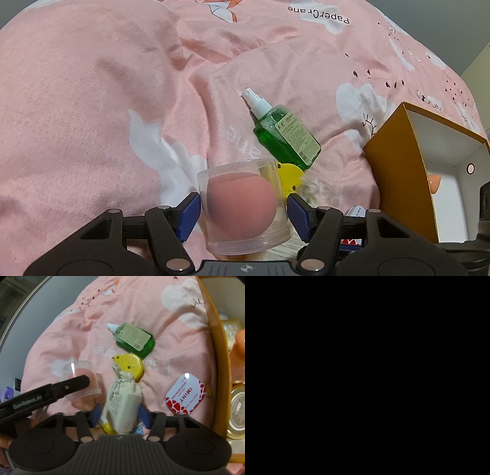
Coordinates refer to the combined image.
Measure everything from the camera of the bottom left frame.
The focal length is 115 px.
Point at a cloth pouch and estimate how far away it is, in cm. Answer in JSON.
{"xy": [122, 392], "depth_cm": 13.8}
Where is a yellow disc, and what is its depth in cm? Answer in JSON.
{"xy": [131, 366], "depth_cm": 20.0}
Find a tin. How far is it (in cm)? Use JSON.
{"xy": [186, 395], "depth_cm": 14.3}
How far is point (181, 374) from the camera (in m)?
0.160
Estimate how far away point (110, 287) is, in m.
0.364
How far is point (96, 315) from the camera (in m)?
0.308
